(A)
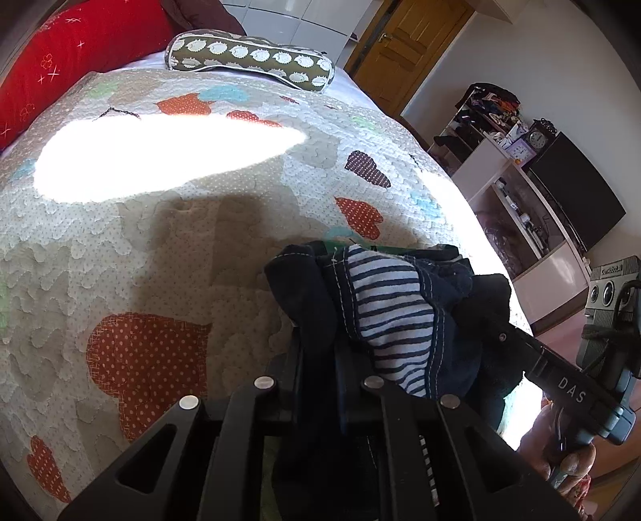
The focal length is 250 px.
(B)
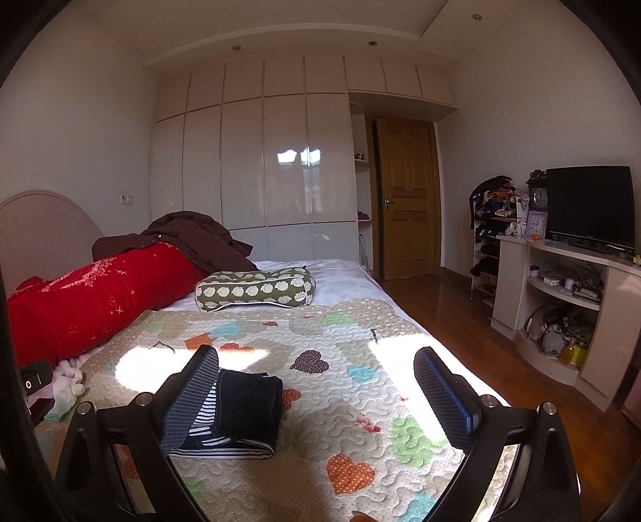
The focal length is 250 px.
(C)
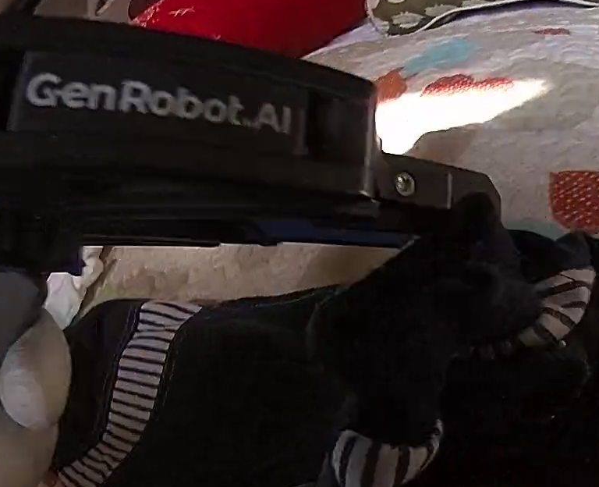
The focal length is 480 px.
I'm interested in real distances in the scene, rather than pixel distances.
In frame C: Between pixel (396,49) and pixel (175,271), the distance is 391 millimeters.
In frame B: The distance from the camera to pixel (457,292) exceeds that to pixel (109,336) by 1780 millimeters.
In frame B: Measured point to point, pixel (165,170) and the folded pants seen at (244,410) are 2624 millimeters apart.
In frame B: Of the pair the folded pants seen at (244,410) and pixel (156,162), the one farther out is pixel (156,162).
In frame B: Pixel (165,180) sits 2062 millimeters from the camera.
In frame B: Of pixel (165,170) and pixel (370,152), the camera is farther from pixel (370,152).
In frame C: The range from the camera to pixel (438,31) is 578 millimeters.
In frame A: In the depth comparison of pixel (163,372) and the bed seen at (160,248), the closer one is pixel (163,372).
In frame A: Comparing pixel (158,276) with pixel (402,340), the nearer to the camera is pixel (402,340).
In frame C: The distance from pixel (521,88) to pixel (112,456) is 382 millimeters.
